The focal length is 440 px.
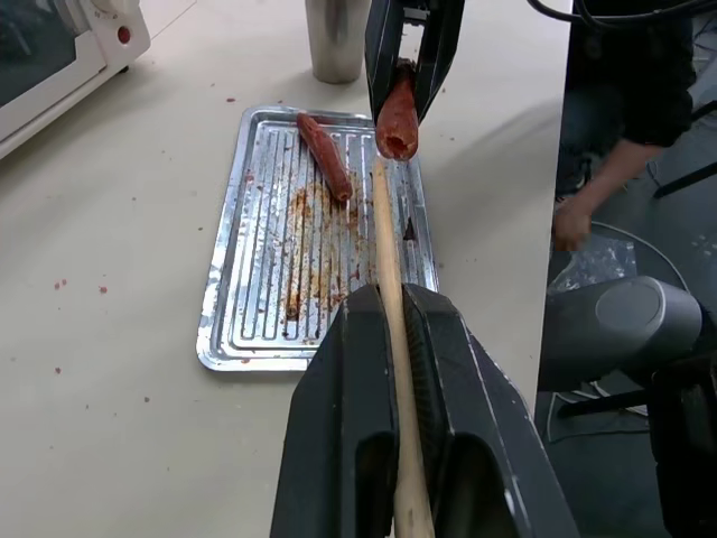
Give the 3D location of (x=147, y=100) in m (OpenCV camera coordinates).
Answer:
(-0.183, -0.150, 0.379)

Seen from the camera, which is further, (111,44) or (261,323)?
(111,44)

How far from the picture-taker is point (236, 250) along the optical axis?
28.2 cm

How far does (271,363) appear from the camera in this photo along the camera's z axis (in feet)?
0.769

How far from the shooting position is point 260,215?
0.302m

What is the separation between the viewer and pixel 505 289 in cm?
27.7

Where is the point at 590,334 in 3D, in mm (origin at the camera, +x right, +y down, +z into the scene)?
(229, 61, 431)

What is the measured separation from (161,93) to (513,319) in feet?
1.139

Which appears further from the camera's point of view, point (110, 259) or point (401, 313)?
point (110, 259)

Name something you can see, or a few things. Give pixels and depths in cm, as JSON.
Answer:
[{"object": "cup", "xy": [337, 38], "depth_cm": 36.2}]

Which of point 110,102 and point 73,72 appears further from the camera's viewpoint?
point 110,102

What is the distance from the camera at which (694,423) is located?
0.314 metres

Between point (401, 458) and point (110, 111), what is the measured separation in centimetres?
40.5

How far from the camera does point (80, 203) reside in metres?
0.308

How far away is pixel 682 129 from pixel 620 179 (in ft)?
0.434

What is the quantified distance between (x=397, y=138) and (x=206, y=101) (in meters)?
0.271

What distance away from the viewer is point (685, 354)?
0.389m

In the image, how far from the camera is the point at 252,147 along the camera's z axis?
341mm
